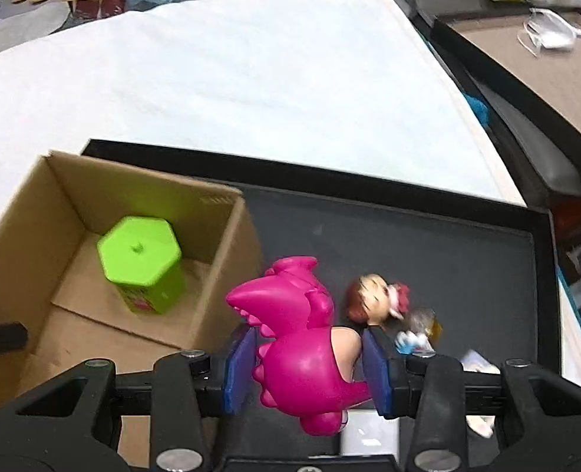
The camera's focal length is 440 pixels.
### Let me check the distance from the green hexagonal tin at (142, 264) to the black tray at (416, 223). Report lengths in millimeters. Digits only.
215

### Guess how far the spot at (290, 270) is from the lens. Report lengths in millimeters. Digits only.
146

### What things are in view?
A pink toy between gripper fingers, a green hexagonal object in an open brown box, and several small figures on a black tray.

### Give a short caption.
Gripper with a pink toy beside an open box

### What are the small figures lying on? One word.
Tray

